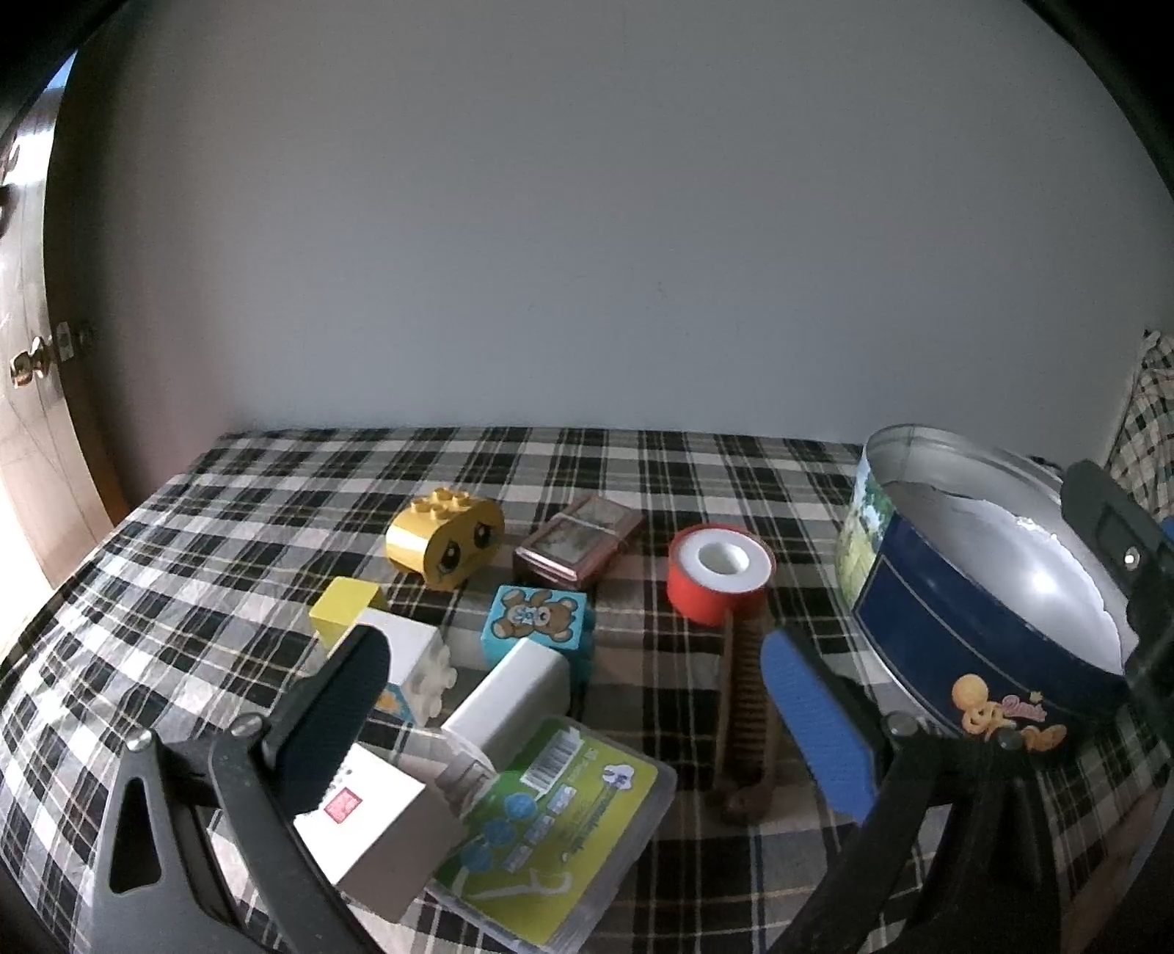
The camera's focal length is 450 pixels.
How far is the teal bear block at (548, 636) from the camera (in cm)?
18.1
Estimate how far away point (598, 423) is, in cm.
41.1
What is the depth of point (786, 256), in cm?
31.0
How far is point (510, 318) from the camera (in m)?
0.366
